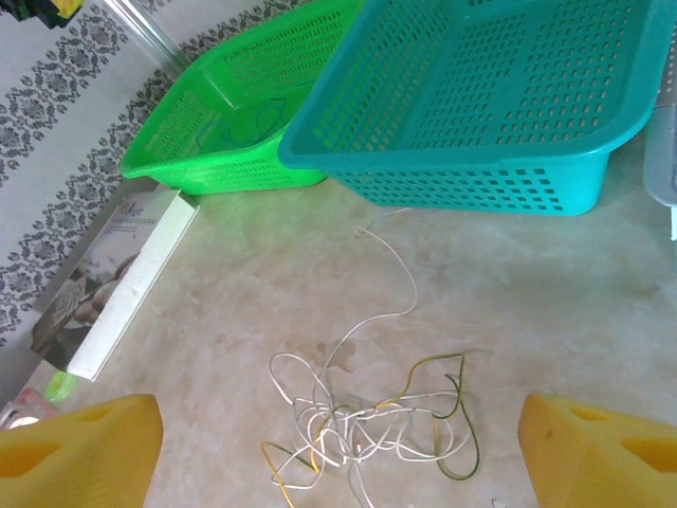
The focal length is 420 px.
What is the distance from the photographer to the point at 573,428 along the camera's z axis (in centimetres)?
7.4

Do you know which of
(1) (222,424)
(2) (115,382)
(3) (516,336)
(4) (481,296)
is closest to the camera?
(3) (516,336)

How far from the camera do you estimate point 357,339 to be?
0.340 meters

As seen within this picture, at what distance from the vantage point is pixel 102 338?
1.680 ft

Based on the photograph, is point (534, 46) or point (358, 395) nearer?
point (358, 395)

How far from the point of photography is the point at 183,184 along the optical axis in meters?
0.578

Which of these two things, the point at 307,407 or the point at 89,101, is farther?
the point at 89,101

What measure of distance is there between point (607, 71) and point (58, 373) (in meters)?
0.701

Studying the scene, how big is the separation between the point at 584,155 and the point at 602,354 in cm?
12.1

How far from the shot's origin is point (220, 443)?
1.167ft

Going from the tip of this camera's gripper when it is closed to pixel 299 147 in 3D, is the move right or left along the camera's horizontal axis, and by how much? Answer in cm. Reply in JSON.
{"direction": "left", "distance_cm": 3.4}

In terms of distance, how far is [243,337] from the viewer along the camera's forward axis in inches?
16.21

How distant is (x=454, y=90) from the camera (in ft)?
1.431

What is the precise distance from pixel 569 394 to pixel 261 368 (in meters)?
0.247

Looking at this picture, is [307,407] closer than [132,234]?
Yes

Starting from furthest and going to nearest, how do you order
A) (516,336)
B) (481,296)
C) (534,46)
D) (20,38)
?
(20,38)
(534,46)
(481,296)
(516,336)

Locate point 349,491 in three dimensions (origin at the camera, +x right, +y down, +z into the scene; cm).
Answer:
(0.7, 15.6, 27.6)

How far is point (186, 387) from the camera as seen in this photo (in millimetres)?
417

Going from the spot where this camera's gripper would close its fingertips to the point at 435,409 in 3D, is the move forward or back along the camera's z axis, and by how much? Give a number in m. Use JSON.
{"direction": "forward", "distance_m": 0.183}

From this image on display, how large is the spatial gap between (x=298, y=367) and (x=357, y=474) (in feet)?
0.338

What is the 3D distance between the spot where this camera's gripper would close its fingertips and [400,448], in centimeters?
20.7

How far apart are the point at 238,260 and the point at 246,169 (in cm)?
10.5

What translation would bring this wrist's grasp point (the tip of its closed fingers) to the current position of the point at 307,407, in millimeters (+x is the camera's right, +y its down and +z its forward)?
(-26, 83, 236)

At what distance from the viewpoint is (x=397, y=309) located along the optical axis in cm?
33.5

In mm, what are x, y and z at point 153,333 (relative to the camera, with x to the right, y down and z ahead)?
(-222, 91, 498)

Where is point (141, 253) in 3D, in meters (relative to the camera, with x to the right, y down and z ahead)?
(-0.259, -0.007, 0.543)

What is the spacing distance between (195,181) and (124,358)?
0.239m
